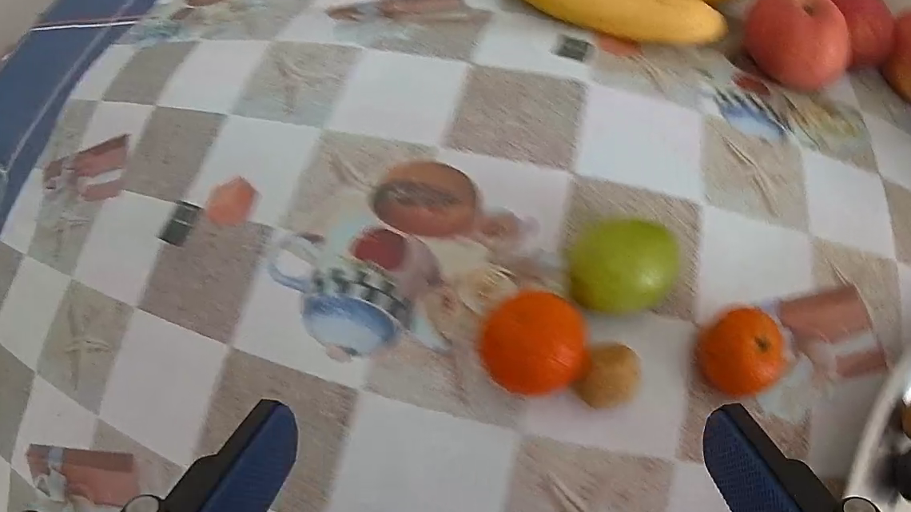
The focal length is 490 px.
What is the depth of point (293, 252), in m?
0.217
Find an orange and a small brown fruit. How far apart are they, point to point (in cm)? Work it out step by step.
Orange: pixel (532, 342), depth ~ 17.0 cm
Small brown fruit: pixel (610, 375), depth ~ 17.4 cm
Gap in the image plane ~ 3.3 cm
Depth gap = 17.4 - 17.0 = 0.4 cm
Distance = sqrt(gap in the image plane**2 + depth gap**2) = sqrt(3.3**2 + 0.4**2) = 3.3 cm
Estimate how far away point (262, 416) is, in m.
0.094
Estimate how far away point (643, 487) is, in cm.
17.5
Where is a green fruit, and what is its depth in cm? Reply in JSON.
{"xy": [621, 263], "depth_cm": 18.1}
